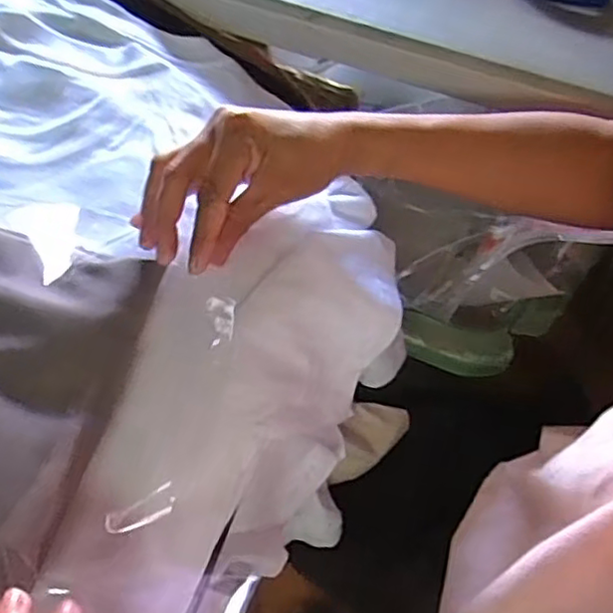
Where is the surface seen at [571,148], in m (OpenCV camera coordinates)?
(0.171, -0.101, 0.396)

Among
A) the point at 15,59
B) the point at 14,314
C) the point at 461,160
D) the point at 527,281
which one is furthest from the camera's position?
the point at 527,281

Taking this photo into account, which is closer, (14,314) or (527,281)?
(14,314)

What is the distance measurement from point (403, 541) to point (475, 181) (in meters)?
0.337

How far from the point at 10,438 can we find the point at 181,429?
0.276 ft

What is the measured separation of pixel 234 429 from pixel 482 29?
35.3 centimetres

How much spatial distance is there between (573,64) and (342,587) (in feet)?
1.555

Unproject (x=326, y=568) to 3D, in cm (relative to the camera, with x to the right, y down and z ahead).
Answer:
(1.9, 22.8, 57.4)

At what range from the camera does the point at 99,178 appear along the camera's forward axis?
44.2 cm

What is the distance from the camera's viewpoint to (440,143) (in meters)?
0.389

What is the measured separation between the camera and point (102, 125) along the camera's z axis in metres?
0.463

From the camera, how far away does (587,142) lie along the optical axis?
0.394 m

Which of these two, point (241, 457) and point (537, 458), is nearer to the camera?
point (241, 457)

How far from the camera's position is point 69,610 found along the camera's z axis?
29.7 cm

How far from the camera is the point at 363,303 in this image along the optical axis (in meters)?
0.426

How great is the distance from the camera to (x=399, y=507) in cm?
58.1

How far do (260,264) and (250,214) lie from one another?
4.5 cm

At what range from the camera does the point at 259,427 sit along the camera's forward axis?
0.375 metres

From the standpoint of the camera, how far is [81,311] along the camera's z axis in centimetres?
36.0

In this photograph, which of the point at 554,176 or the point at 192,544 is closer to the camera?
the point at 192,544

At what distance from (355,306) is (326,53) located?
0.735 feet

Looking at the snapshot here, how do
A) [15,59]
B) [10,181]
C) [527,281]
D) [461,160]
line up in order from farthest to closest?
[527,281], [15,59], [10,181], [461,160]

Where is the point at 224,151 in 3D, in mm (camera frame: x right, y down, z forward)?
(-45, -85, 352)
